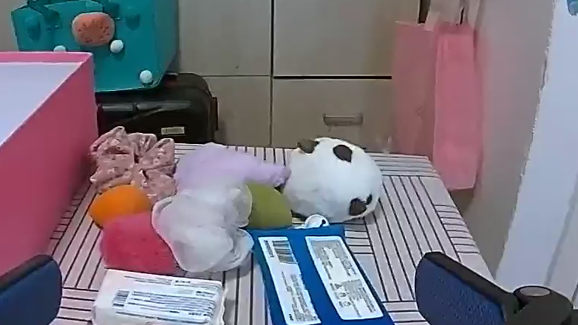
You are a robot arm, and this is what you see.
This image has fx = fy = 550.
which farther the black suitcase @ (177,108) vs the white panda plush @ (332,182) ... black suitcase
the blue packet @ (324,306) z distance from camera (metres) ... 0.34
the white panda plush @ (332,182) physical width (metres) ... 0.08
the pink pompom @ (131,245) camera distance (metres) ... 0.37
